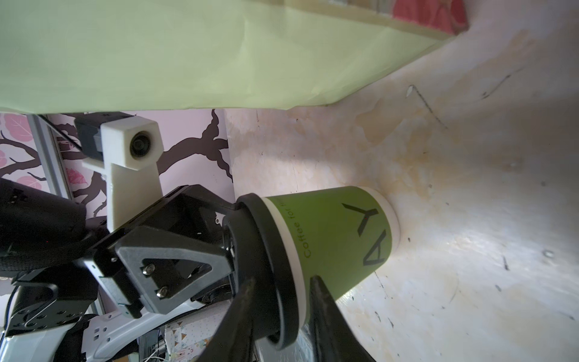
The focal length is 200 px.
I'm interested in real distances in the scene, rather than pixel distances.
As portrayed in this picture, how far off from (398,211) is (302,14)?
0.143 m

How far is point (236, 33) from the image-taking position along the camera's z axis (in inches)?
2.70

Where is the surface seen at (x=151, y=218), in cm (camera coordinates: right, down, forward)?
(-10.8, 3.7, 16.9)

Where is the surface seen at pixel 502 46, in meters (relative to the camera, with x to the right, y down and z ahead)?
(0.103, -0.054, 0.094)

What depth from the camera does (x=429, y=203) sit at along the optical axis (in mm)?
134

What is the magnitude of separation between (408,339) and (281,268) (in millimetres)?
143

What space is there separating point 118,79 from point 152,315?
0.441 meters

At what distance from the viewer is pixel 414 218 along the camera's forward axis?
0.474 feet

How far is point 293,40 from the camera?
79 mm

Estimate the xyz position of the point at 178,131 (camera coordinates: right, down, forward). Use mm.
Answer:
(-327, -121, 650)

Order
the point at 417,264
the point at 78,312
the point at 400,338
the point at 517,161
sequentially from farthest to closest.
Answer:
1. the point at 78,312
2. the point at 400,338
3. the point at 417,264
4. the point at 517,161

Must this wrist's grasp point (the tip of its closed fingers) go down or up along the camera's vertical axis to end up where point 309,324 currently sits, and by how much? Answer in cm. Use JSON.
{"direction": "down", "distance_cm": 2.5}

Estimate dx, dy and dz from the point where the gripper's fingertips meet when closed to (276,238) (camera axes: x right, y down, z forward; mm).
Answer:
(-2, -16, 17)

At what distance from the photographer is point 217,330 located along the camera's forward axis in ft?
0.212

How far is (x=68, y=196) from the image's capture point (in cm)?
53.2

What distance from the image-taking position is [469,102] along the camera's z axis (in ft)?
0.353

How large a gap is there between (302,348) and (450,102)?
40.0cm

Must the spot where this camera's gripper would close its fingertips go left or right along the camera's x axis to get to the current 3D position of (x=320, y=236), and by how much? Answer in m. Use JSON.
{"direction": "right", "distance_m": 0.024}

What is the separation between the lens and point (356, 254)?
0.131 meters

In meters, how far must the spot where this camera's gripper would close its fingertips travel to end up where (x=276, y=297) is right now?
0.015

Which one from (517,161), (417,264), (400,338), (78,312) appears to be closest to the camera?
(517,161)

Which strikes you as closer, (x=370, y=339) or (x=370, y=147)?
(x=370, y=147)

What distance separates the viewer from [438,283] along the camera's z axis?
13.7 cm

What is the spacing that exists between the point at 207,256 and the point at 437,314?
0.536 ft

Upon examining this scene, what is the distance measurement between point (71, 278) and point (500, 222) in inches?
13.88

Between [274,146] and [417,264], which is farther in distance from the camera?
[274,146]
